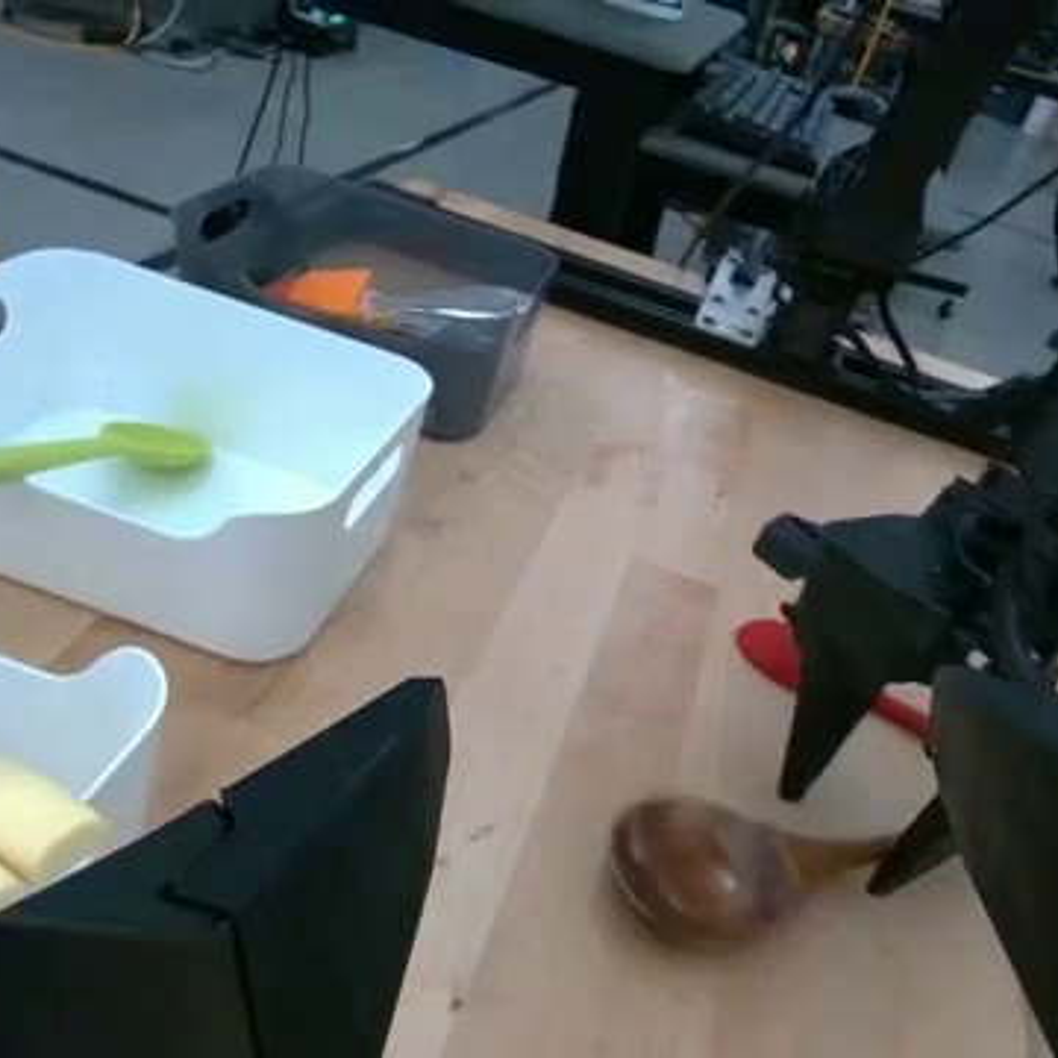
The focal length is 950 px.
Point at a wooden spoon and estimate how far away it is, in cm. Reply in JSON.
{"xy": [715, 877], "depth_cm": 32.5}
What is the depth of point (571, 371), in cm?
64.8
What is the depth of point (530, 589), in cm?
45.4
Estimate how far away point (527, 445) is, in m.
0.558
